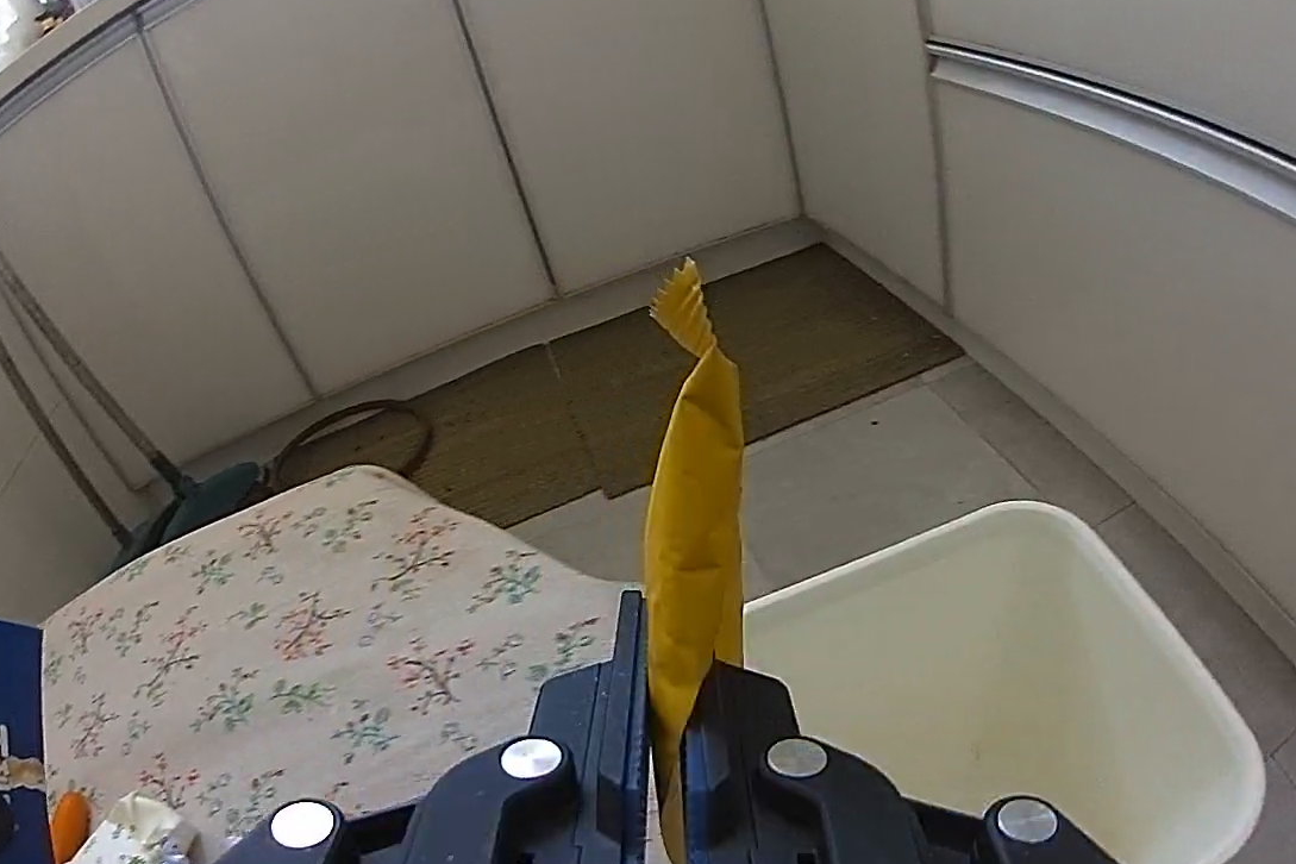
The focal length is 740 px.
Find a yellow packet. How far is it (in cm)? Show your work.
Location: (693, 543)
Edge pixels: (644, 564), (740, 565)
Apparent size = √((740 - 644)² + (565 - 564)²) = 96 px
Actual size ≈ 1.2 cm
Distance from the camera = focal length × actual size / apparent size = 740 × 1.2 / 96 = 9.2 cm
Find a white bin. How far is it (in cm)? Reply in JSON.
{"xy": [990, 656], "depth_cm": 41.6}
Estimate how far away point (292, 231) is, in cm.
90.3
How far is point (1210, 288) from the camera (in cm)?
41.3
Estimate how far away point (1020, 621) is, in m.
0.39
